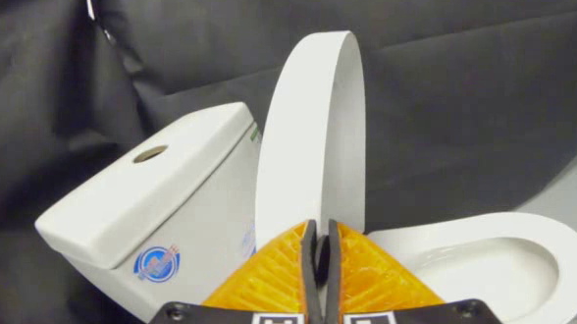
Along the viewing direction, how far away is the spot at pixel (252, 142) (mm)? 449
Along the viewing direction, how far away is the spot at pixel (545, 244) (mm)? 347
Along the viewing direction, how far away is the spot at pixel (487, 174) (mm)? 774
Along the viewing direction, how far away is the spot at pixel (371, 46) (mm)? 598
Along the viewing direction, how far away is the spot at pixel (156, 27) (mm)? 585
